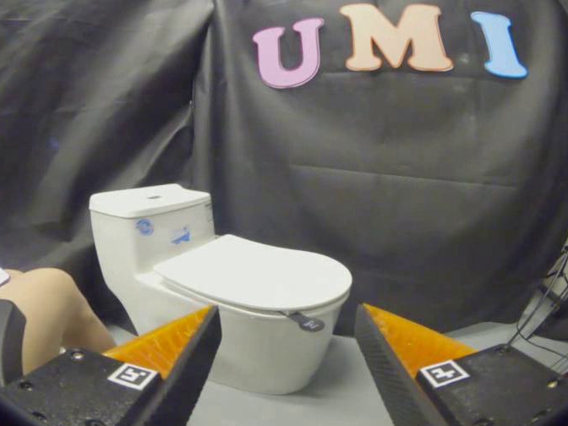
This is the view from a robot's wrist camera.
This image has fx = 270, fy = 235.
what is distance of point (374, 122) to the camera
About 30.7 in

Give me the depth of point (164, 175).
About 39.6 in

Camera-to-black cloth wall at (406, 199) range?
About 30.9 in

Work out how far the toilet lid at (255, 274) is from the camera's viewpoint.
About 23.0 in

